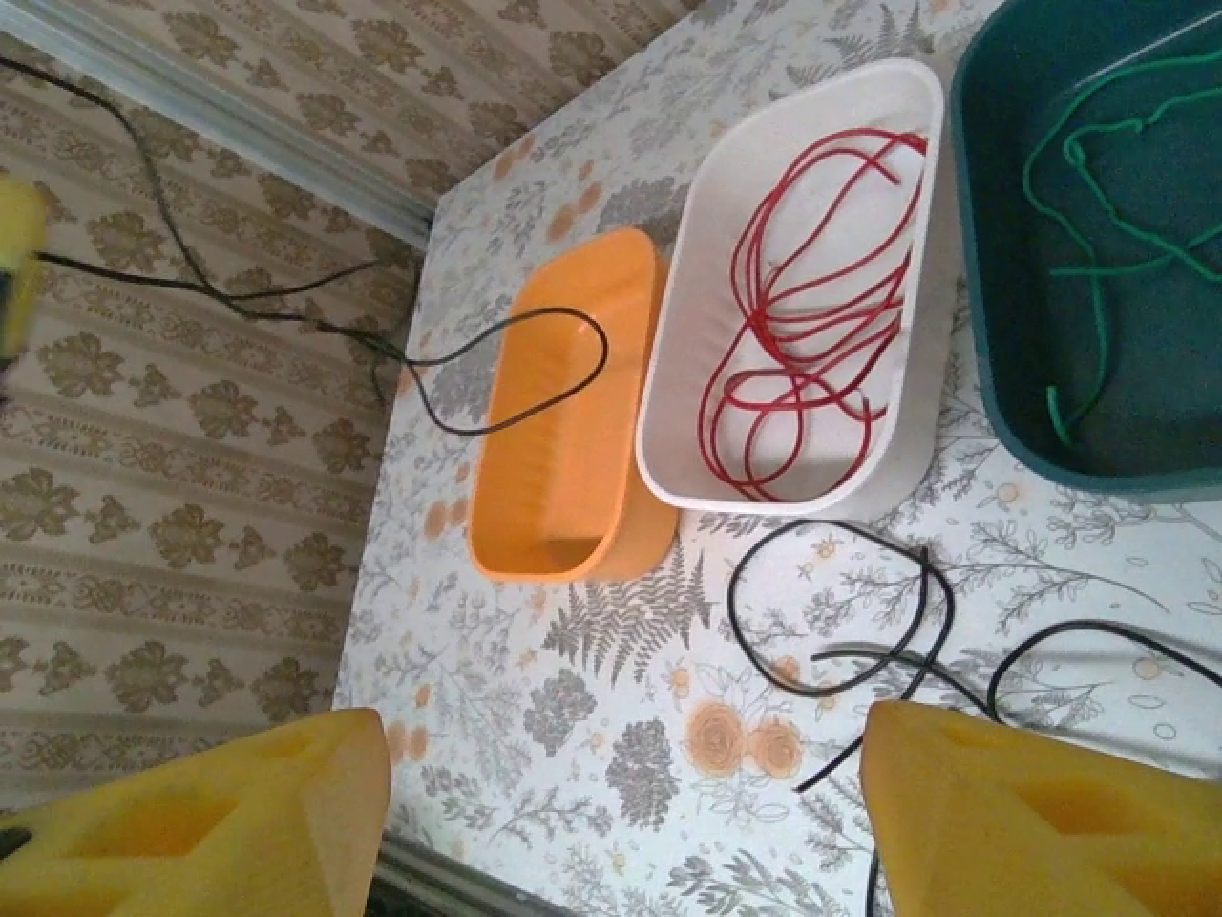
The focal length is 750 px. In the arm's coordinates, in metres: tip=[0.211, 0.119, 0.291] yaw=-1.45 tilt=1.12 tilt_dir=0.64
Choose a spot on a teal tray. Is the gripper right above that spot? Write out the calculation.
Teal tray: at (1148, 444)
Spot straight below the gripper: (1177, 787)
Error right in the picture ≈ 0.028 m, after correcting for the viewing angle (in raw pixels, the point is left of the landing spot)
Error up in the picture ≈ 0.126 m
Picture right, in the arm's axes = (cos(yaw), sin(yaw)) = (cos(-1.45), sin(-1.45)) = (0.121, -0.993)
Picture up, in the arm's axes = (-sin(yaw), cos(yaw)) = (0.993, 0.121)
Move = error right × picture right + error up × picture up = 0.028 × (0.121, -0.993) + 0.126 × (0.993, 0.121) = (0.129, -0.013) m
Goal = tip + move = (0.211, 0.119) + (0.129, -0.013) = (0.340, 0.106) m
Distance to move = √(0.129² + (-0.013)²) = 0.130 m
Lined up (within 0.02 m)? 0.130 ≥ 0.02, so no
